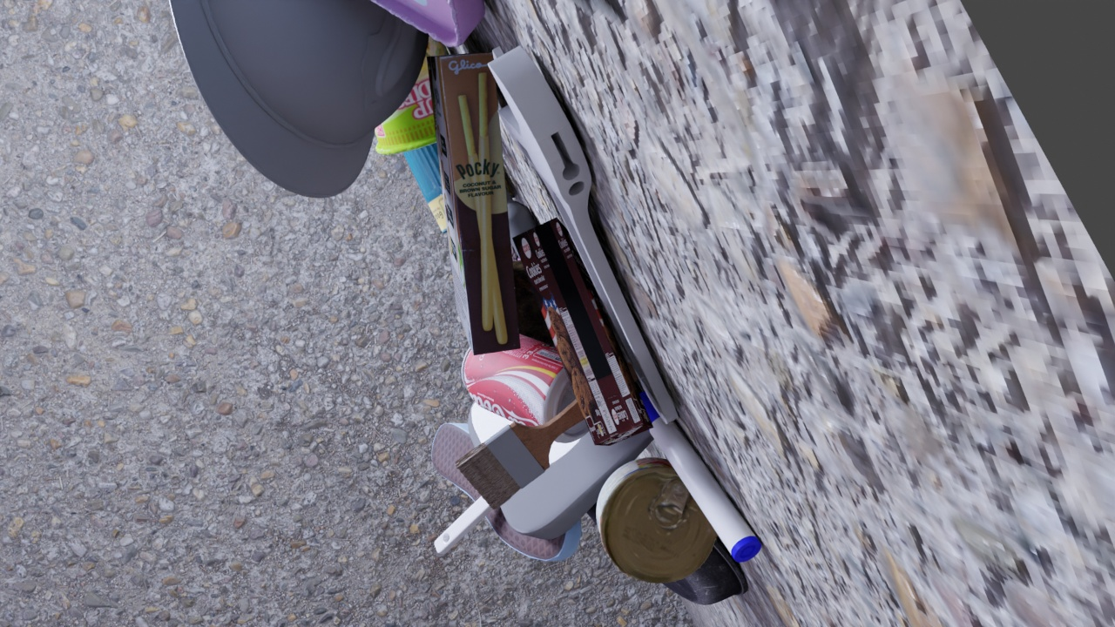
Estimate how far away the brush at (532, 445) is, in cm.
54.1
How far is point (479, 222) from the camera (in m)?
0.524
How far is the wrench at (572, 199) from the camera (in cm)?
44.9
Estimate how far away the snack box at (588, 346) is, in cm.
51.3
